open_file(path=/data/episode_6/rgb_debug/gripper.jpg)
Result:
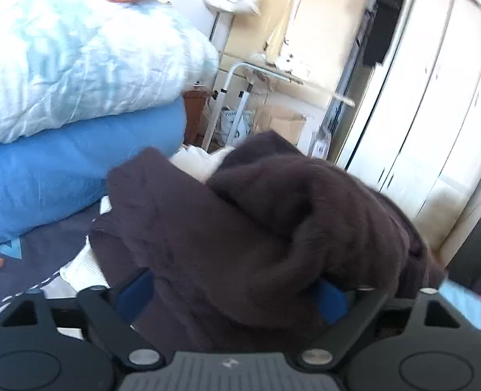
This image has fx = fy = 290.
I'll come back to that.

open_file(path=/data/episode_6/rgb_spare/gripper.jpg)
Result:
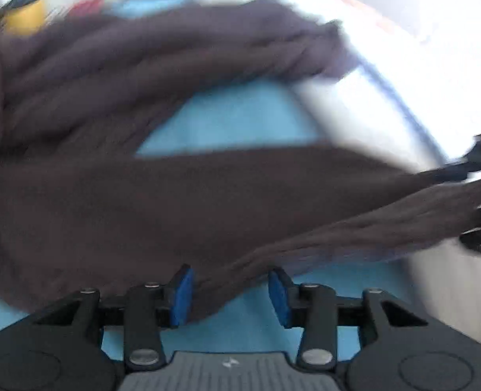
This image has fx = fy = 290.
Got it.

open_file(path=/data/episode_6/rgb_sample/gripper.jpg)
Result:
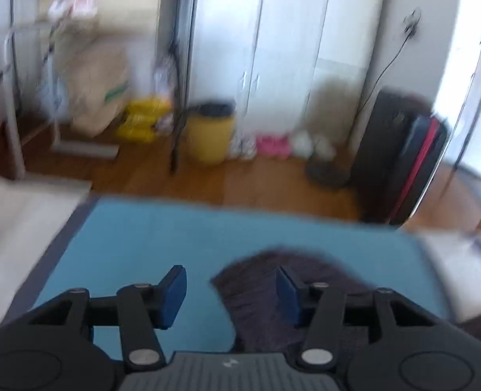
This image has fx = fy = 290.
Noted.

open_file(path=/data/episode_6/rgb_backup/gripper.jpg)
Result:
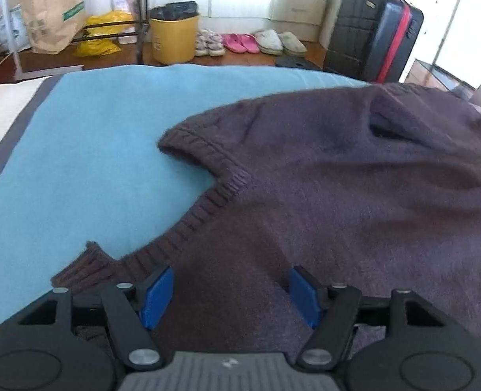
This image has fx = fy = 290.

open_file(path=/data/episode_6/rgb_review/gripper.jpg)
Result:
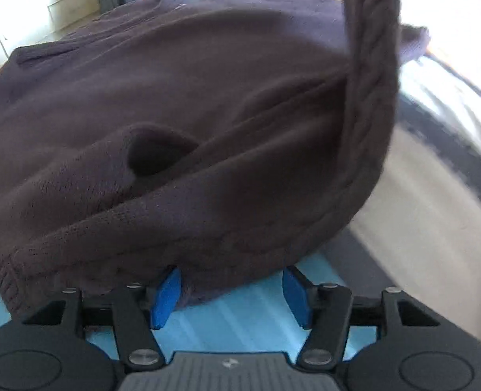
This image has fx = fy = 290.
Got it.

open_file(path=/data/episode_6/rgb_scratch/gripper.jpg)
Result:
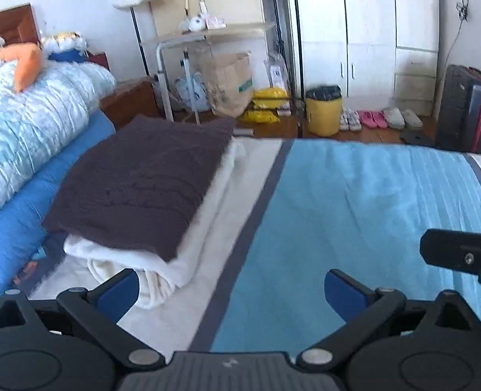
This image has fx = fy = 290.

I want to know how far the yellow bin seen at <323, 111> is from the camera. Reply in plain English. Approximately 1.56 meters.
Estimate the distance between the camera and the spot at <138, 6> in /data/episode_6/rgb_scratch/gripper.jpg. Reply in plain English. 1.64 meters, roughly.
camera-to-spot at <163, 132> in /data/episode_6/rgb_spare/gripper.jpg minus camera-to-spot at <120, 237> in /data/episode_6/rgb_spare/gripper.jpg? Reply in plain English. The spot at <163, 132> in /data/episode_6/rgb_spare/gripper.jpg is farther by 0.08 meters.
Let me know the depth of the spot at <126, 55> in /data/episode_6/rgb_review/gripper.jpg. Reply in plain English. 0.31 meters from the camera.
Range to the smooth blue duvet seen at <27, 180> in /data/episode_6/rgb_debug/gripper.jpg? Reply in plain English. Its depth is about 0.24 meters.
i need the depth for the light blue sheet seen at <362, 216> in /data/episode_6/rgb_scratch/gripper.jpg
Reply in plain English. Maybe 0.50 meters.
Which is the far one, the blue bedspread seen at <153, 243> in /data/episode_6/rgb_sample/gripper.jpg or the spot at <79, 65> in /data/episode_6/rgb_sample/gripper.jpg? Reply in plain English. That's the spot at <79, 65> in /data/episode_6/rgb_sample/gripper.jpg.
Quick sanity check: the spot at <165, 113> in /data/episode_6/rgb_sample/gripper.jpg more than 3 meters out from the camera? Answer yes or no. No.
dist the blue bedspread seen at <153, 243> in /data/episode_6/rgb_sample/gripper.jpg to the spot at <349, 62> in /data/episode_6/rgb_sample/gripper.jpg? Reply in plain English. Close to 1.63 meters.
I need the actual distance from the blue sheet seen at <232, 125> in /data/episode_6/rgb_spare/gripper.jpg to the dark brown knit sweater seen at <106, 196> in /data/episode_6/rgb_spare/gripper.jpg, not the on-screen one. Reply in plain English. Roughly 0.14 meters in a straight line.
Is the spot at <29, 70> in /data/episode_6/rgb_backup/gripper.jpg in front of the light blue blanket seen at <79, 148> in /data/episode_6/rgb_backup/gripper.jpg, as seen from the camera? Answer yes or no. No.
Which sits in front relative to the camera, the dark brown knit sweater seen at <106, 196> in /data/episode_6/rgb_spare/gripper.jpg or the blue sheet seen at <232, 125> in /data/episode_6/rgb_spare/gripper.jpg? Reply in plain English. The dark brown knit sweater is the nearer one.
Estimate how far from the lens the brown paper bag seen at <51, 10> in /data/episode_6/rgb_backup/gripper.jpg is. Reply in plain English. It's roughly 0.81 meters from the lens.
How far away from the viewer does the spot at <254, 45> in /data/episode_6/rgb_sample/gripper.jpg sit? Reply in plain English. I'd estimate 1.38 meters.
